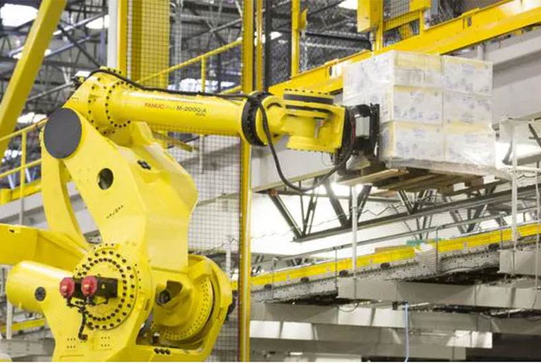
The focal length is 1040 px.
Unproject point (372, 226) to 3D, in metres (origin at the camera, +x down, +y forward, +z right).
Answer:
(0.63, 14.70, 1.44)

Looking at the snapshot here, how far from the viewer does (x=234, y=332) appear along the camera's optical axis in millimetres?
10172

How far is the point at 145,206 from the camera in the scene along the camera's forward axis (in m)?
7.85

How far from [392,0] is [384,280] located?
13.2 ft

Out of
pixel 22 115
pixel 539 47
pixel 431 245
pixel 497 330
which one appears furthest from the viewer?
pixel 22 115

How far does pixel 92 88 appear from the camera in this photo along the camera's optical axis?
831cm

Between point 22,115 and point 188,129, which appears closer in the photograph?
point 188,129

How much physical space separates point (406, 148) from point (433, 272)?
5.86 m

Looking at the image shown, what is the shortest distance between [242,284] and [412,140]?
3306 mm

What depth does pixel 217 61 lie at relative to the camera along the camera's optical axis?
1478cm

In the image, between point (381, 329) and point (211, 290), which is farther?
point (381, 329)

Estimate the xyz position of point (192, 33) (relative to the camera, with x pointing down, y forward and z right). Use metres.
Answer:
(-3.34, 23.45, -1.75)

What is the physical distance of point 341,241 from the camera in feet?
56.1

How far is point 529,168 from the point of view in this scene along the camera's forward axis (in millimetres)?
10688

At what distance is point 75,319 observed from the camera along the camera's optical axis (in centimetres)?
795

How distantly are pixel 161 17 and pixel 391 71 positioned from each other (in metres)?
4.13

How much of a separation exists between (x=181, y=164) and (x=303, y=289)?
405cm

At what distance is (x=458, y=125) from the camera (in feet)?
25.5

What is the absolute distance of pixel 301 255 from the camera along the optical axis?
50.1ft

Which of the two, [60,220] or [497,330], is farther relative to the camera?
[497,330]

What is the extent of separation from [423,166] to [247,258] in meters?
3.15

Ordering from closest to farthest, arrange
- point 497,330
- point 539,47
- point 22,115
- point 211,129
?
point 211,129 → point 539,47 → point 497,330 → point 22,115

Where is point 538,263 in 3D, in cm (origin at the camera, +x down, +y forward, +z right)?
(90, 1138, 294)
